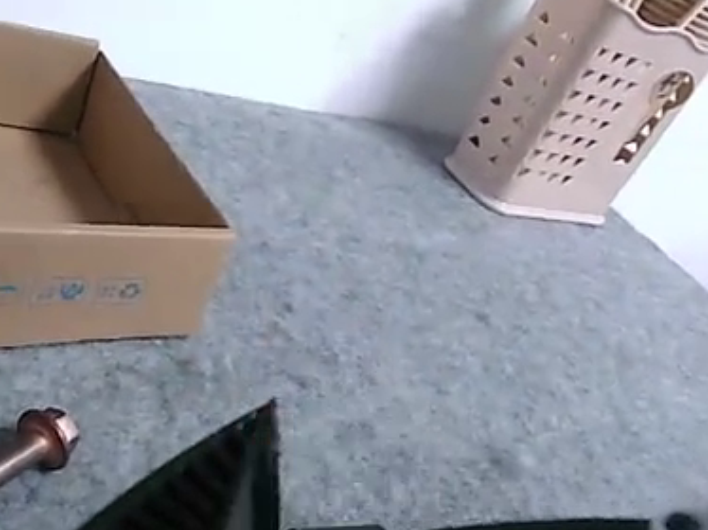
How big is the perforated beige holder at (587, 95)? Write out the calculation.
True span ≈ 15.3 cm
Opposite edges: (522, 214), (635, 14)
Span in pixels = √((635 - 522)² + (214 - 14)²) = 230 px
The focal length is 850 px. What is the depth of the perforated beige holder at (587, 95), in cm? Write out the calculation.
Distance from the camera = focal length × true span / span in pixels = 850 × 15.3 / 230 = 56.5 cm
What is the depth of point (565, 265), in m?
0.588
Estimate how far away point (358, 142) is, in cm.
60.6
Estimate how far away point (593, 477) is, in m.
0.393
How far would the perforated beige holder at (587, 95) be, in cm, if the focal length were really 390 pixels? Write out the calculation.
Distance from the camera = focal length × true span / span in pixels = 390 × 15.3 / 230 = 25.9 cm
